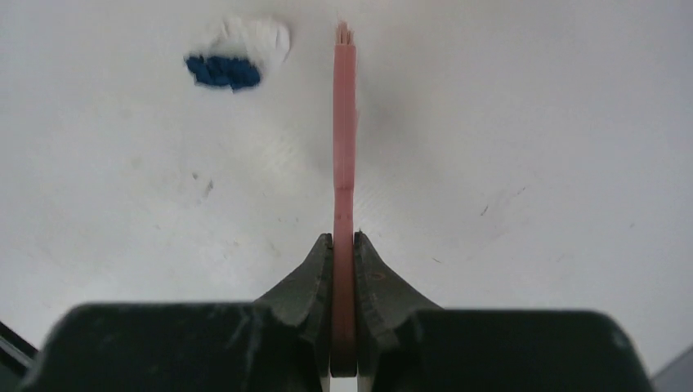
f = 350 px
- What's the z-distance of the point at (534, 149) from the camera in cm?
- Around 33.9 centimetres.
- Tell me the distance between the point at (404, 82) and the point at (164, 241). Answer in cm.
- roughly 26.2 centimetres
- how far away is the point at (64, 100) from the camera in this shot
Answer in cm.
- Somewhere near 29.3 centimetres.
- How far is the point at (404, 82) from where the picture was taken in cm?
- I'd estimate 31.5 centimetres.
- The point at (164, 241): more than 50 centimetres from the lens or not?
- no
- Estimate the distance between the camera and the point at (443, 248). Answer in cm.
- Around 35.0 centimetres.
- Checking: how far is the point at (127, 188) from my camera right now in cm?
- Around 31.0 centimetres.
